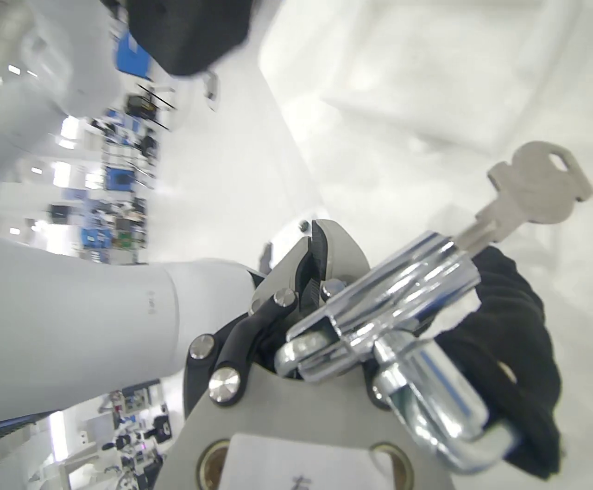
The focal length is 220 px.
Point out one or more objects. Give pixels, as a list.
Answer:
- silver key (533,185)

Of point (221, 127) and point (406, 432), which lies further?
point (221, 127)

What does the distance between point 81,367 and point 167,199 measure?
3.958m

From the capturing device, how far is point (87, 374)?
0.279 meters

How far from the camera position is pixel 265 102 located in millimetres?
1762

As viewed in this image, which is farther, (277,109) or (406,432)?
(277,109)

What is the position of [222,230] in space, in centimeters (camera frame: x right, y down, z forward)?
(-81.2, -6.7, 225.0)

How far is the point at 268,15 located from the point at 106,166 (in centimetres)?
438.5

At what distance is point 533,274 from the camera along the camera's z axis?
19.7cm

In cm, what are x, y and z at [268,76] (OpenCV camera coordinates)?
(-8.1, -38.0, 51.0)

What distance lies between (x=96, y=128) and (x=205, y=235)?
3.834m

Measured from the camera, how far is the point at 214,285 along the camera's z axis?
0.462 metres

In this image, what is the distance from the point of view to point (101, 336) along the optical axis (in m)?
0.301

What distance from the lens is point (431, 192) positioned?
263 millimetres

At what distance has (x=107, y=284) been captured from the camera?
1.100 ft

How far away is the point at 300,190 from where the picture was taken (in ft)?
4.664

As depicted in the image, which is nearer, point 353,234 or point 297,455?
point 297,455

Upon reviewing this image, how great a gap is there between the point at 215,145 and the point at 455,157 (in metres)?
2.625
